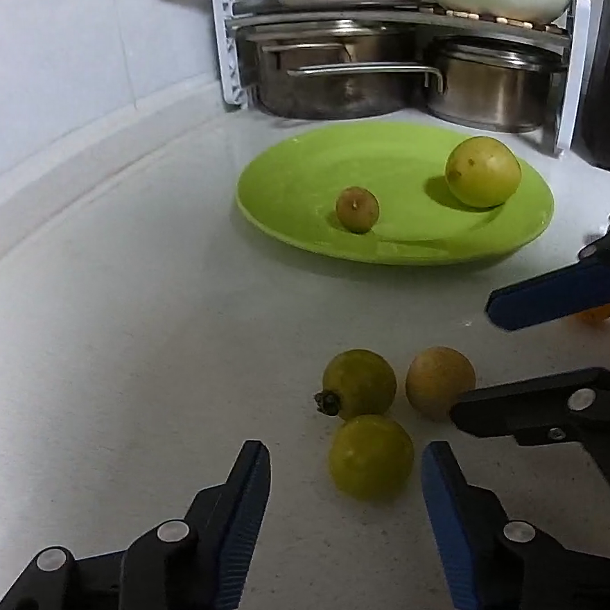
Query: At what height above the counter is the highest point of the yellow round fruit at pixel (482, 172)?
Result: 0.052 metres
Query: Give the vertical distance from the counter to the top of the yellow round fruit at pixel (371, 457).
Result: 0.023 metres
